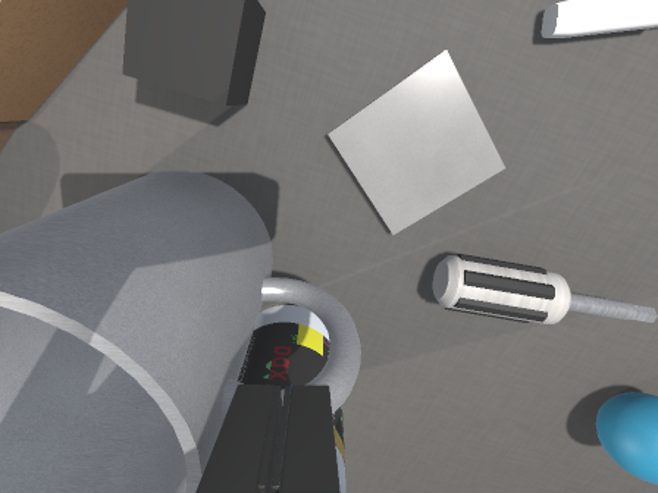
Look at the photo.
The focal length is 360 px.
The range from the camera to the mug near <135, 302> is 0.069 m.
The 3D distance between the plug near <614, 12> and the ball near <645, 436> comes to 0.176 m.
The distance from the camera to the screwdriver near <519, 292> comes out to 0.147 m.
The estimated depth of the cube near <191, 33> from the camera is 0.102 m.
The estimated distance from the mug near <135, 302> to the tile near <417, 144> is 0.116 m.
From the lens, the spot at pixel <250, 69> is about 0.129 m away.
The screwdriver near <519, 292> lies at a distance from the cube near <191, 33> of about 0.149 m.
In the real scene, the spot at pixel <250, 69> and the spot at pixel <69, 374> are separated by 0.130 m, point to point.
